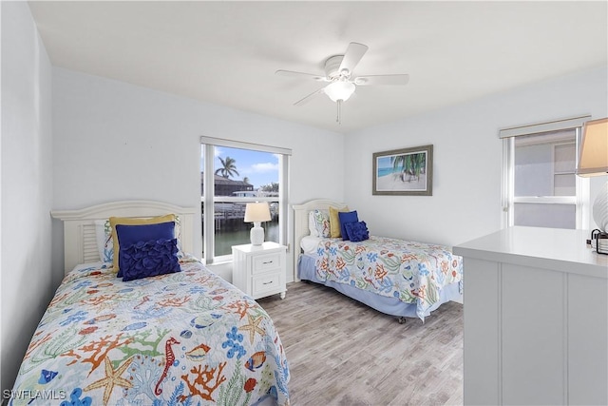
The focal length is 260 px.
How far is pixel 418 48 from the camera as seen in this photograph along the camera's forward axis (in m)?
1.93

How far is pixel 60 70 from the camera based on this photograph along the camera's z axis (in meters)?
2.26

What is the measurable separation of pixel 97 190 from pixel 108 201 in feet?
0.42

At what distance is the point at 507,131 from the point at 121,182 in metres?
4.01

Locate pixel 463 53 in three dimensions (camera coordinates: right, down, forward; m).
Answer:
(1.22, -1.14, 2.00)

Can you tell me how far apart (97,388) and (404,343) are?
216 cm

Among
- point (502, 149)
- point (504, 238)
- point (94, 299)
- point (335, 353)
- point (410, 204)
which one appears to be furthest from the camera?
point (410, 204)

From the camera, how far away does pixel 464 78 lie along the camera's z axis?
2.44 meters

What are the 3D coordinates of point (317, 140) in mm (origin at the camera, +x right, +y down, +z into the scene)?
(221, -1008, 4203)

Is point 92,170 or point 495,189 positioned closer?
point 92,170

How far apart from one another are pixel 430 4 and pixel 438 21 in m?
0.19

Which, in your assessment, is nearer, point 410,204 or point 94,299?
point 94,299

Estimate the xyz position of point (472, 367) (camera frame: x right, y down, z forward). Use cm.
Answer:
(58, 57, 91)

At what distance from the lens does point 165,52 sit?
201 centimetres

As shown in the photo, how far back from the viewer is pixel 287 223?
3.85m

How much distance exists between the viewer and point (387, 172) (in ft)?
13.0

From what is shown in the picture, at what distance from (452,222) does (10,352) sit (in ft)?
12.7

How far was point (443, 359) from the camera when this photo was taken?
2.05 metres

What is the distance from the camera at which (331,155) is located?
4.42 m

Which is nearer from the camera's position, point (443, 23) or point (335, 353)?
point (443, 23)

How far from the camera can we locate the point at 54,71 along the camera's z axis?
2.24 m

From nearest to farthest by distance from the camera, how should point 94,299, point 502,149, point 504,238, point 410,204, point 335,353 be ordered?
1. point 504,238
2. point 94,299
3. point 335,353
4. point 502,149
5. point 410,204

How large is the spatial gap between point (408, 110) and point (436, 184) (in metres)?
1.03
